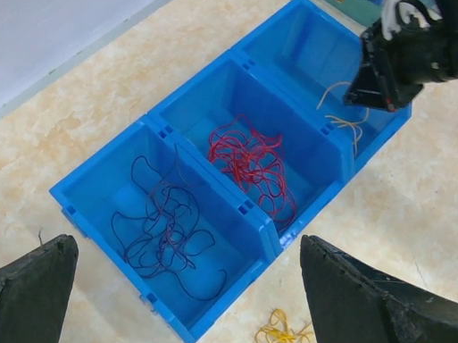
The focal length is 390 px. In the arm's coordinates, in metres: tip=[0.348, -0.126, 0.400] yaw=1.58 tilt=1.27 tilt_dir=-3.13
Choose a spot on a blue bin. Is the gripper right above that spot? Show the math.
Blue bin: pixel (212, 223)
Going straight down, the gripper lands at: (190, 323)
Gap right in the image ≈ 0.032 m
Gap up in the image ≈ 0.132 m
Image right, in the arm's axes = (cos(yaw), sin(yaw)) = (cos(1.58), sin(1.58)) = (-0.009, 1.000)
Image up, in the arm's axes = (-sin(yaw), cos(yaw)) = (-1.000, -0.009)
Move = gap right · image right + gap up · image up = 0.032 · (-0.009, 1.000) + 0.132 · (-1.000, -0.009) = (-0.132, 0.031) m
New position = tip + move = (0.348, -0.126) + (-0.132, 0.031) = (0.216, -0.095) m
Length of the move = √((-0.132)² + 0.031²) = 0.136 m
Lined up (within 0.02 m)? 0.136 ≥ 0.02, so no
